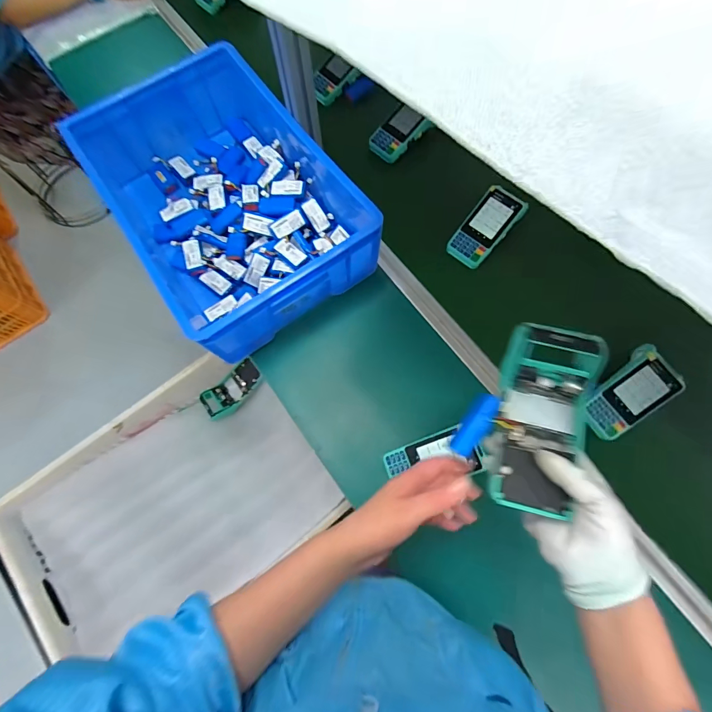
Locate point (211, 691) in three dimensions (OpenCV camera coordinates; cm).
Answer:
(-10.7, 24.8, 28.2)

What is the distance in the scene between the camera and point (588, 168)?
163 millimetres

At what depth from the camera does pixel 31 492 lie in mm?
794

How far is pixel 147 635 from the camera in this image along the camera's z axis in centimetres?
30.2

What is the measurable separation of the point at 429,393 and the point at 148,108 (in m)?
0.77

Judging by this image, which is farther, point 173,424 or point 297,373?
point 173,424

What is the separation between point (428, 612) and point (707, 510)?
59.6cm

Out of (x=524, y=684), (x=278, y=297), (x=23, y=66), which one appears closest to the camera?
(x=524, y=684)

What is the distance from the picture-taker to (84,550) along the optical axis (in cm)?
81.2

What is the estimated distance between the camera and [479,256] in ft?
2.38

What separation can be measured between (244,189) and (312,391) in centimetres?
43.1

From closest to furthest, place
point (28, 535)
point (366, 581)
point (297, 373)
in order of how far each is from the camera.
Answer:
1. point (366, 581)
2. point (297, 373)
3. point (28, 535)

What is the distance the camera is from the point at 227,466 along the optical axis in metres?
0.92

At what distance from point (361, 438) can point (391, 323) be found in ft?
0.72

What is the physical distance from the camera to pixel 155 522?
0.86 m

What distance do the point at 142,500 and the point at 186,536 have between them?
0.421 feet

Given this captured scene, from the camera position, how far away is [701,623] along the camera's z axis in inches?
21.80

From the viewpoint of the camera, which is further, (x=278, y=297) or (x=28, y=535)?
(x=28, y=535)

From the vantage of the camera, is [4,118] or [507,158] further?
[4,118]

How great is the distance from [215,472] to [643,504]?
929mm

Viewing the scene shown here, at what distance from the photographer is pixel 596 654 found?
0.31 meters

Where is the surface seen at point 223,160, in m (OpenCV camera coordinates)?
(-0.288, -0.424, 0.828)

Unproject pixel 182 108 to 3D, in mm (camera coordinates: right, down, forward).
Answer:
(-357, -509, 785)
